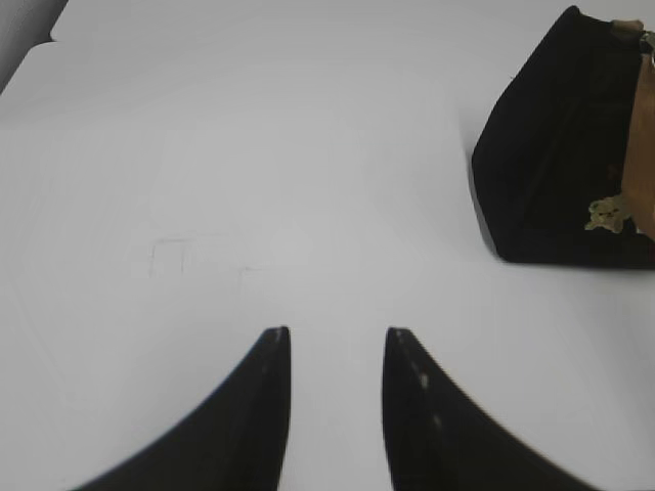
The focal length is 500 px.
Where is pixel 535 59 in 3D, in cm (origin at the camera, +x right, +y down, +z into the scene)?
(15.0, -12.5, 37.0)

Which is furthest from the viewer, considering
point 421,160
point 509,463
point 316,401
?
point 421,160

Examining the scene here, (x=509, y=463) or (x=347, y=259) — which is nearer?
(x=509, y=463)

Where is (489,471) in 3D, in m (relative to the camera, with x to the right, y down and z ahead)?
(0.021, 0.031, 0.066)

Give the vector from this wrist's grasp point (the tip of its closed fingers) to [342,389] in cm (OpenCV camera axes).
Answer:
(0.6, 7.7, 22.9)

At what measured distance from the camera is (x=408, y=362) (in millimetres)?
98

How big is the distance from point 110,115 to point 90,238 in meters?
0.163

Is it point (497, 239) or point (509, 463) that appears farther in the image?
point (497, 239)

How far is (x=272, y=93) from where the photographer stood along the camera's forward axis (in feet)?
1.858

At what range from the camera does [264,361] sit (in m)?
0.098

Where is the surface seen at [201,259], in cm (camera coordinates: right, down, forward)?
(-10.7, 2.3, 41.6)

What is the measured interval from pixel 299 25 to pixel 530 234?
425mm

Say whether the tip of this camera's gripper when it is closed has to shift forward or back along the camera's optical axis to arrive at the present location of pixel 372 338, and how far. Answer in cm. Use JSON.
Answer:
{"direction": "forward", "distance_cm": 25.6}

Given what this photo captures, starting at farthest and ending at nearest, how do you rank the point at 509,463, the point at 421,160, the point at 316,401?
the point at 421,160, the point at 316,401, the point at 509,463

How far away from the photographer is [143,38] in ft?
2.041

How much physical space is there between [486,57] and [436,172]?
0.234 meters

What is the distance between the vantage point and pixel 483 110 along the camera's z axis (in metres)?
0.572

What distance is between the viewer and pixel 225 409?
8.2 cm

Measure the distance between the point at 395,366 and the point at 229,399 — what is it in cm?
3.4

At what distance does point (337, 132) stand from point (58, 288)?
299mm

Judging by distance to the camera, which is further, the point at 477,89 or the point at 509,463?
the point at 477,89

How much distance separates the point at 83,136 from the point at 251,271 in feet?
0.773

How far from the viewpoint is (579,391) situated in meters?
0.357

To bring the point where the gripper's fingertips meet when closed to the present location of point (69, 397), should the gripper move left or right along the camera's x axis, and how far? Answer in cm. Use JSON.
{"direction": "left", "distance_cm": 17.5}

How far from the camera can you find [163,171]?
0.478 meters

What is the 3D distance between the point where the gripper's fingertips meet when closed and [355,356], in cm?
25.3

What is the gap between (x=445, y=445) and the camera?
0.072 m
